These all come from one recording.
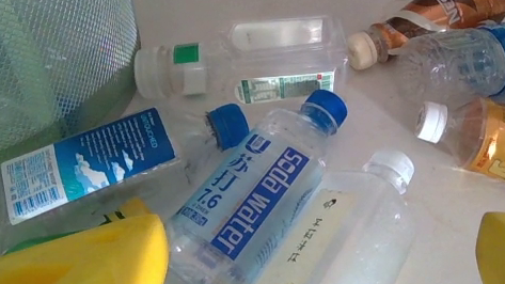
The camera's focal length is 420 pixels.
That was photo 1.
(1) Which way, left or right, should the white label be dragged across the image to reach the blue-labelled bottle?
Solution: right
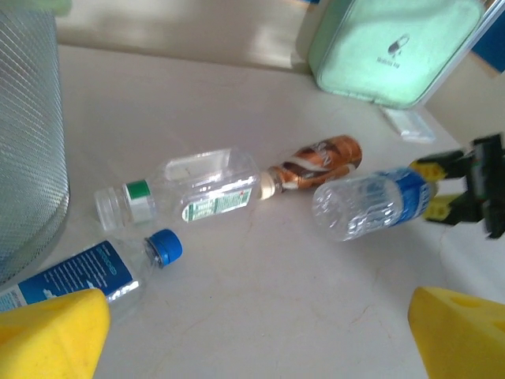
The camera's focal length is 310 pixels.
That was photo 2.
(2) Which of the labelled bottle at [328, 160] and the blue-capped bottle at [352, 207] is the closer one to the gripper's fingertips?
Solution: the blue-capped bottle
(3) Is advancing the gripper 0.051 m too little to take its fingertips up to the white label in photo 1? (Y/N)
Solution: Y
